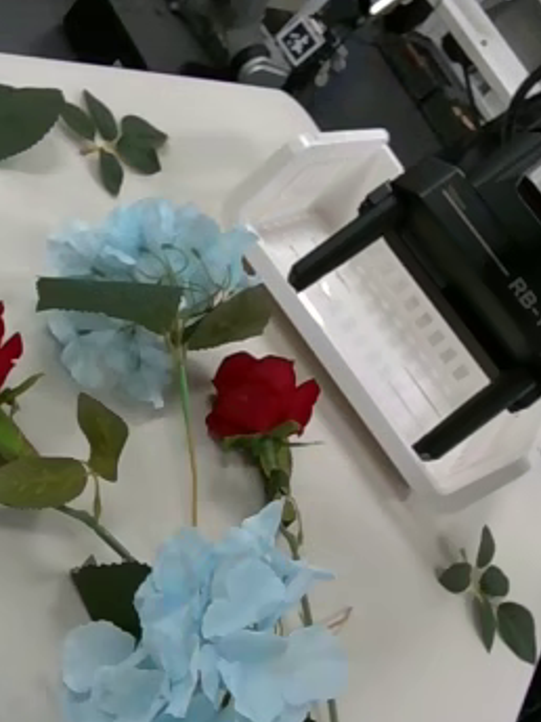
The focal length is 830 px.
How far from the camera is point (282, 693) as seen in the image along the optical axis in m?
0.373

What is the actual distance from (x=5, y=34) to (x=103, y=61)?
278 mm

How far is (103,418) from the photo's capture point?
439 millimetres

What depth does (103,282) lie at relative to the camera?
1.691ft

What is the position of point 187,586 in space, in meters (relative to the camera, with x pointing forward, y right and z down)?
(0.403, -0.041, 0.113)

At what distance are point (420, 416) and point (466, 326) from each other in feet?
1.701

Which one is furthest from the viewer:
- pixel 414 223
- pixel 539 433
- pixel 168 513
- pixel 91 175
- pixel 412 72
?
pixel 412 72

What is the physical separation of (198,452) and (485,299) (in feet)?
0.974

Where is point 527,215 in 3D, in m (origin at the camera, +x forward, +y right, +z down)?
(0.355, 0.107, -0.060)

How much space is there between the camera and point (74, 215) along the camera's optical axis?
2.134ft

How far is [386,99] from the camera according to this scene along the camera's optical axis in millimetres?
4240

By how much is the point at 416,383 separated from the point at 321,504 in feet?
0.957

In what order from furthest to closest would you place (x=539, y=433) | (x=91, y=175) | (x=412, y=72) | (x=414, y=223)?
(x=412, y=72)
(x=539, y=433)
(x=91, y=175)
(x=414, y=223)

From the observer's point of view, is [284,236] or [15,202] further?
[284,236]

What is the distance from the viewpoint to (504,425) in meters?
0.901

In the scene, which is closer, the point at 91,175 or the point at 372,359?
the point at 91,175

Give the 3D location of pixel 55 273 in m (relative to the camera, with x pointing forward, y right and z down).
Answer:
(0.593, -0.154, -0.062)

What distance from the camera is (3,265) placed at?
55.9 centimetres

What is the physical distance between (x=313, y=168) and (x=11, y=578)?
0.544m

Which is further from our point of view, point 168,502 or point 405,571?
point 405,571

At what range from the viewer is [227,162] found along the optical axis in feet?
2.973

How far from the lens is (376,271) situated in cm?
98.3

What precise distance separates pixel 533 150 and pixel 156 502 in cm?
31.7
